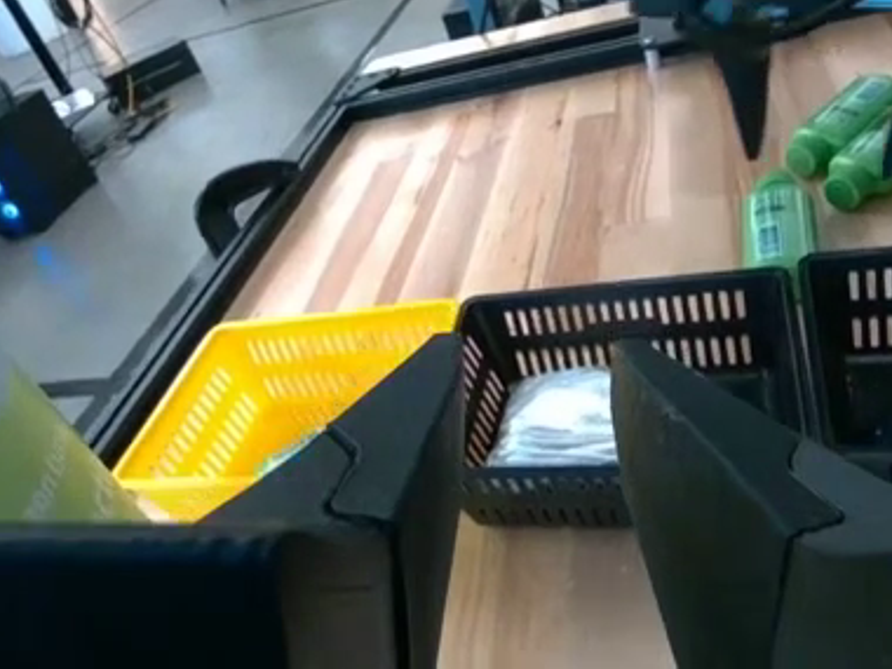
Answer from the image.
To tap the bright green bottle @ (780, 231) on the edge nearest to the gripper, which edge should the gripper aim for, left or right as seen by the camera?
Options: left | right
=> left
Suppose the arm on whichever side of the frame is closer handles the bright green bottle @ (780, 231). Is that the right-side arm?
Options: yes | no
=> yes
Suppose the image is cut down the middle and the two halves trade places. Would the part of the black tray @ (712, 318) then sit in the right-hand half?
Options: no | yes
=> no
